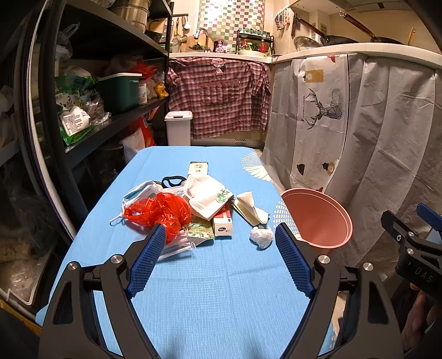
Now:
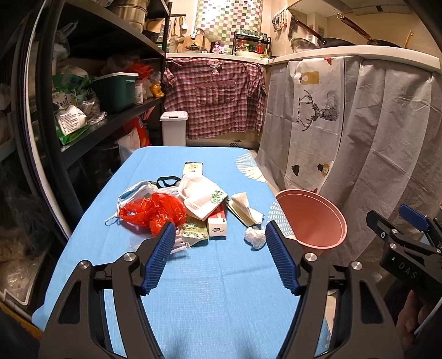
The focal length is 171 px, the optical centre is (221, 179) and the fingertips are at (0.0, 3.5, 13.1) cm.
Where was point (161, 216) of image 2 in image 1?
[167, 216]
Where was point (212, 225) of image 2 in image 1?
[217, 225]
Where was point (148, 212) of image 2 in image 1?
[153, 212]
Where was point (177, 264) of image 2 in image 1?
[183, 264]
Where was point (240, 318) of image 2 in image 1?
[246, 319]
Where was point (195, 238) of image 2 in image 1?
[200, 238]
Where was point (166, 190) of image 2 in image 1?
[171, 189]
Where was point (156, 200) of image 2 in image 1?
[161, 200]
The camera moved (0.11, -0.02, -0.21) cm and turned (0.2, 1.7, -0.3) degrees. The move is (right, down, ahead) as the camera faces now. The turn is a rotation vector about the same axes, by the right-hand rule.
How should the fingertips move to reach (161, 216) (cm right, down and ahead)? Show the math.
Same point in image 1: (167, 216)
Lens distortion: small
Corrected for the turn = (167, 216) rotated by (-0.2, -1.7, 0.3) degrees = (161, 217)
Parallax in y = 217 - 216 = 1 px, too small to triangulate
Depth by eye ≈ 25.4 cm
Right of the camera ≈ -9.4 cm
Down from the camera ≈ 5.9 cm
From the fingertips = (right, down, depth) - fingertips = (-9.4, 5.9, 25.4) - (0.0, 3.5, 13.1) = (-9.4, 2.4, 12.3) cm
Would the fingertips close on that exact spot? no
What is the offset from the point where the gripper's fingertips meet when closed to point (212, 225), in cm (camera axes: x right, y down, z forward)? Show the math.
Same point in image 1: (217, 225)
Lens distortion: small
Corrected for the turn = (217, 225) rotated by (-0.2, -1.7, 0.3) degrees = (212, 226)
Parallax in y = 226 - 225 = 1 px, too small to triangulate
Depth by eye ≈ 30.4 cm
Right of the camera ≈ -1.7 cm
Down from the camera ≈ 8.4 cm
From the fingertips = (right, down, depth) - fingertips = (-1.7, 8.4, 30.4) - (0.0, 3.5, 13.1) = (-1.7, 4.9, 17.3) cm
Would the fingertips close on that exact spot? no
